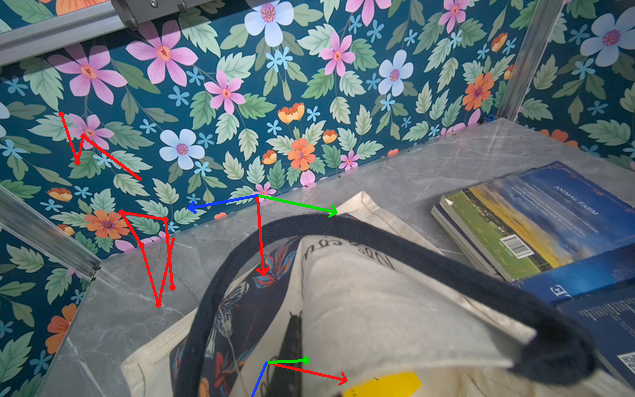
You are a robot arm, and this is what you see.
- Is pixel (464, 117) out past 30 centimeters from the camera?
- Yes.
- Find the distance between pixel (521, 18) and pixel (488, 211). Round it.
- Roughly 44 centimeters in a straight line.
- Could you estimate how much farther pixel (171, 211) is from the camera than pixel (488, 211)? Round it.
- About 20 centimeters.
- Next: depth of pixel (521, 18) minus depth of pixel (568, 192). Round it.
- About 14 centimeters further away.
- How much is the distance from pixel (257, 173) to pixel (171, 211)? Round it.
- My estimate is 23 centimeters.
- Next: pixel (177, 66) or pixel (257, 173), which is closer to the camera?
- Pixel (177, 66) is nearer.
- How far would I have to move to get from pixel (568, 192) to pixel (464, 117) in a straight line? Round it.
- That's roughly 32 centimeters.
